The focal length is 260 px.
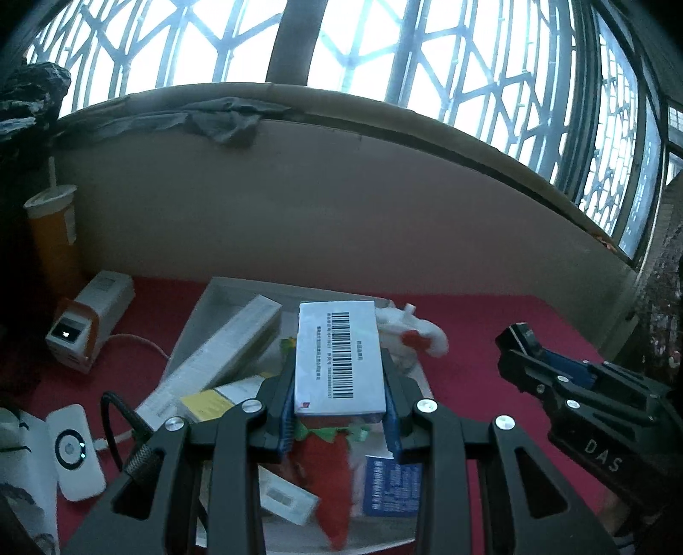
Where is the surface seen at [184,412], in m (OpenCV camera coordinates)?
(-0.104, 0.084, 0.140)

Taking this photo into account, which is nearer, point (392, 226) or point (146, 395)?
point (146, 395)

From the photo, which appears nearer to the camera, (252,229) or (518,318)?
(252,229)

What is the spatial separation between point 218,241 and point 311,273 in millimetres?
151

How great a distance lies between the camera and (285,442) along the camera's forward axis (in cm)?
6.9

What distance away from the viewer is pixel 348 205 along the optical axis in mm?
363

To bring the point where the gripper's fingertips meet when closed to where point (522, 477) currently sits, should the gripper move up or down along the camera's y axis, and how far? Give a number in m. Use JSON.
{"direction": "down", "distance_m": 0.019}

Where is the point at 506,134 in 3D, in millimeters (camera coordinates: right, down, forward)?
(511, -468, 581)

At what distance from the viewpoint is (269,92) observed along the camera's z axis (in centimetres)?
27.1

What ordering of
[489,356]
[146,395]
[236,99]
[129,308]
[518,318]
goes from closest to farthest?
[146,395], [236,99], [129,308], [489,356], [518,318]

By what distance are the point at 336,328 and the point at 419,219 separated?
1.142ft

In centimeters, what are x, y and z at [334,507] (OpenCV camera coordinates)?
(-0.3, 15.8, 14.0)

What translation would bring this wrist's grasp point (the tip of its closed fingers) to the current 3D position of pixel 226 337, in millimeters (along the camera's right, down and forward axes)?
(-96, 8, 77)

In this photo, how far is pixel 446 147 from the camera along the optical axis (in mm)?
384

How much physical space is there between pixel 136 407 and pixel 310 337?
0.230 m

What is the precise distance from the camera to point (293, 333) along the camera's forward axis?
0.333 meters

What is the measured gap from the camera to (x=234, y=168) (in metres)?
0.298

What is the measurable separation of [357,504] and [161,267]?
399 millimetres

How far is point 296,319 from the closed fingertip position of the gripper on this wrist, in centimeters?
23.2

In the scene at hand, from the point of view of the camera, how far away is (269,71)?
1.092 feet

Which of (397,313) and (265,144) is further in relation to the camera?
(265,144)

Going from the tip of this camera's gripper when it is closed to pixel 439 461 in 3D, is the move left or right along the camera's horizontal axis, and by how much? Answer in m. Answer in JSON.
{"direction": "right", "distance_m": 0.026}

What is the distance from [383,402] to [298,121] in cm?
34.4

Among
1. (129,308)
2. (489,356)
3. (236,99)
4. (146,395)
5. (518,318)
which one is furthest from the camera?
(518,318)

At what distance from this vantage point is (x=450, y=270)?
1.557 ft

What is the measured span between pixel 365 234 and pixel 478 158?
280mm

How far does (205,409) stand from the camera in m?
0.140
